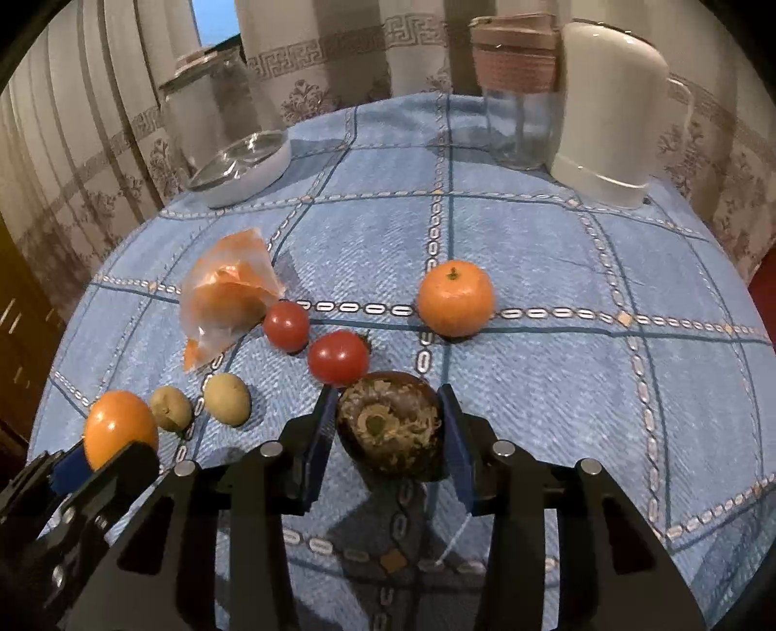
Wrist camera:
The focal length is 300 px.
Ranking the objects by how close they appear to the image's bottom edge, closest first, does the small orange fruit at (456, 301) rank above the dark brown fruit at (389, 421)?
no
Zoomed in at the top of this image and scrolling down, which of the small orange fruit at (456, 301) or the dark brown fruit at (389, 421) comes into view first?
the small orange fruit
